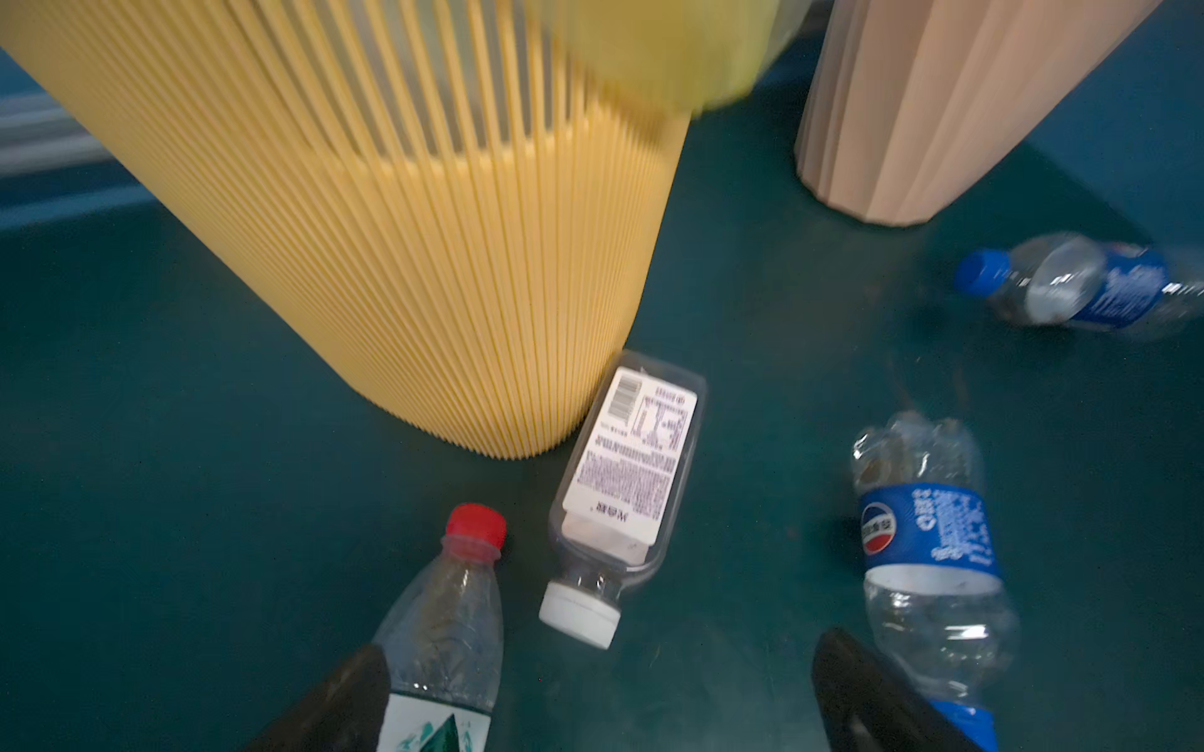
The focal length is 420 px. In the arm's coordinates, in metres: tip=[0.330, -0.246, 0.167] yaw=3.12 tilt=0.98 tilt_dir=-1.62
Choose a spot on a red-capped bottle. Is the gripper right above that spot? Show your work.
Red-capped bottle: at (449, 618)
Where the gripper would land: (575, 667)
Error right in the image ≈ -0.058 m
Error up in the image ≈ 0.018 m
Image right, in the arm's axes = (cos(yaw), sin(yaw)) = (cos(3.12), sin(3.12)) = (-1.000, 0.022)
Image up, in the arm's axes = (-sin(yaw), cos(yaw)) = (-0.022, -1.000)
Move = error right × image right + error up × image up = -0.058 × (-1.000, 0.022) + 0.018 × (-0.022, -1.000) = (0.058, -0.019) m
Goal = tip + move = (0.330, -0.246) + (0.058, -0.019) = (0.388, -0.265) m
Distance to move = √(0.058² + (-0.019)²) = 0.061 m
Lined up (within 0.02 m)? 0.061 ≥ 0.02, so no
